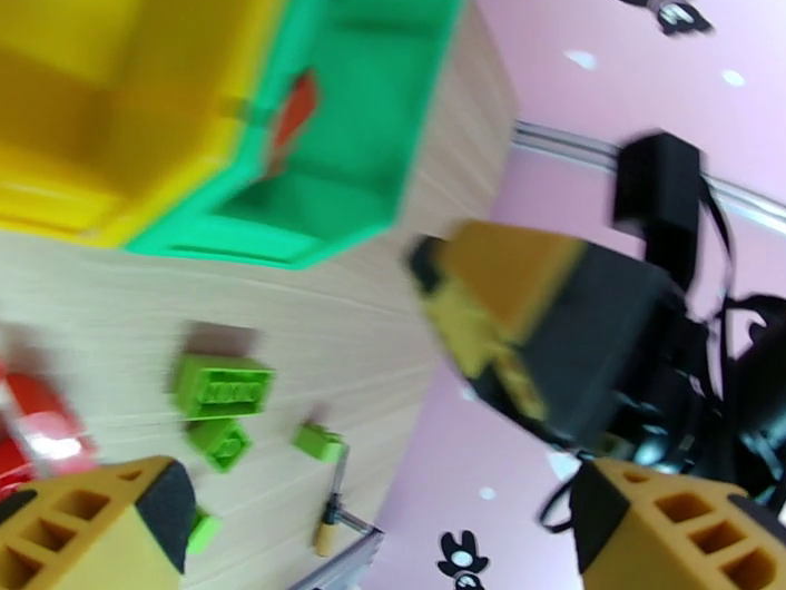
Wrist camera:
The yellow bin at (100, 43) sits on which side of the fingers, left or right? left
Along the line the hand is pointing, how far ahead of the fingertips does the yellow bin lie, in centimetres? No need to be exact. ~11 centimeters
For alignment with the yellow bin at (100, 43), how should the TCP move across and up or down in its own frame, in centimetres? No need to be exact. left 11 centimeters, up 9 centimeters
